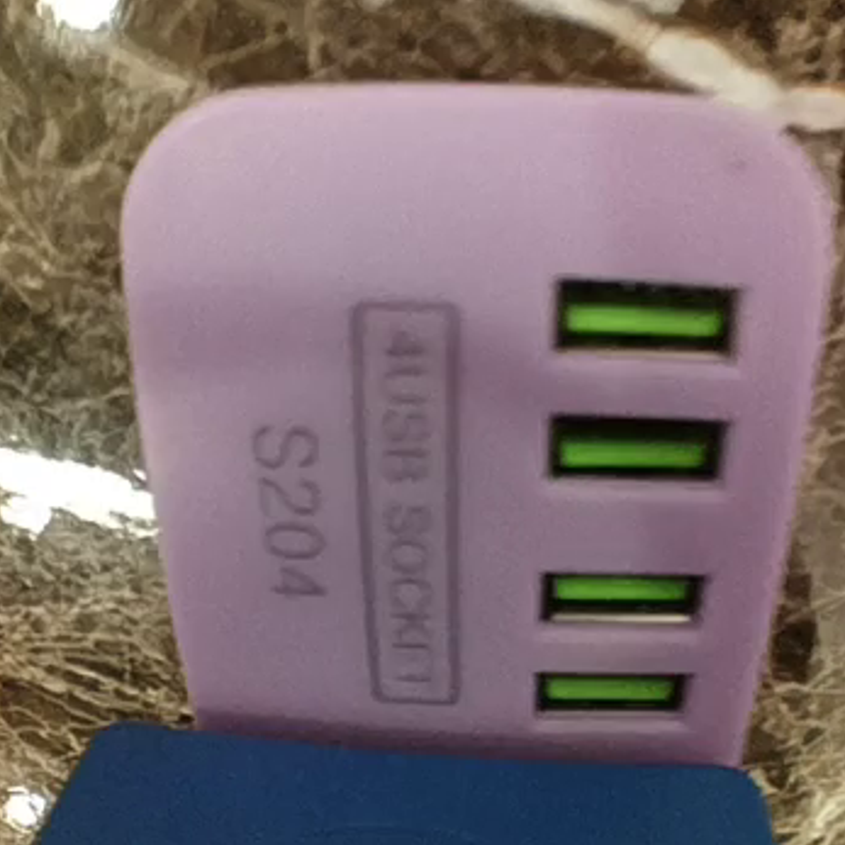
The plug at (473, 347) measures 1.9in across.
